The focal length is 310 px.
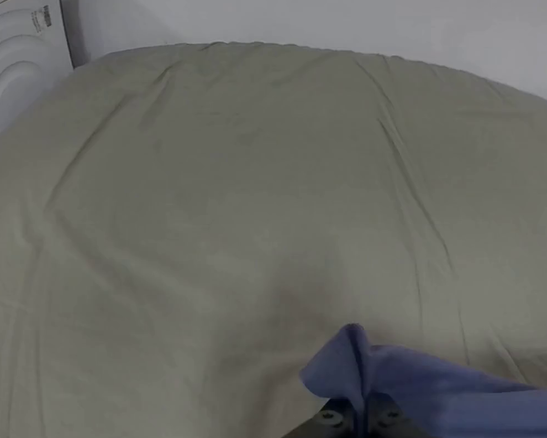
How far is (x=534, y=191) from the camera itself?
322 millimetres

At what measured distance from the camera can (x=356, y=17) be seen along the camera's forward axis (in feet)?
2.52

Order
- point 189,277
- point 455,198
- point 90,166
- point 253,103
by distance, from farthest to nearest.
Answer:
point 253,103
point 90,166
point 455,198
point 189,277

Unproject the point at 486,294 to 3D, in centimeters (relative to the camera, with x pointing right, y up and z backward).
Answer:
(18.3, -6.4, -22.3)

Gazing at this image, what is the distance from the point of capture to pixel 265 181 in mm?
341

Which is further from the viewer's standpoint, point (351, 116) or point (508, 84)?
point (508, 84)

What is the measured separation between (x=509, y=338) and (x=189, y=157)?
0.39 meters

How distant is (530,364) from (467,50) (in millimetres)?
906

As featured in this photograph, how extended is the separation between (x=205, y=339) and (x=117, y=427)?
9.5 centimetres

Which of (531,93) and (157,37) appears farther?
(157,37)

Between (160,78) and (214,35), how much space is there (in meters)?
0.40

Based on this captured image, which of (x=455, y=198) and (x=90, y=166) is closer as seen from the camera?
(x=455, y=198)

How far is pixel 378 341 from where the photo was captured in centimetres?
20.7

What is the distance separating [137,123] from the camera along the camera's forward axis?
46.7 cm

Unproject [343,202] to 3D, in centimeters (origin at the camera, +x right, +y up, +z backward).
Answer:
(7.0, 1.7, -31.1)

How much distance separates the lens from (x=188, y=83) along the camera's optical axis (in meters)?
0.57

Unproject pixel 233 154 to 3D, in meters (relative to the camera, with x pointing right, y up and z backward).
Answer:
(-0.050, 0.079, -0.383)

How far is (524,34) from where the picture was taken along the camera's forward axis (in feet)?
2.04

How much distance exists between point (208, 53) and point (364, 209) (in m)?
0.64

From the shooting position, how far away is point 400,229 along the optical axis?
28.2 cm

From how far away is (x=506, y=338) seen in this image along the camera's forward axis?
19.1cm

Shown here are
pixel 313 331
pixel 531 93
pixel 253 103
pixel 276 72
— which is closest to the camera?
pixel 313 331

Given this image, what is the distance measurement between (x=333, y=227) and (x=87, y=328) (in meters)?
0.24
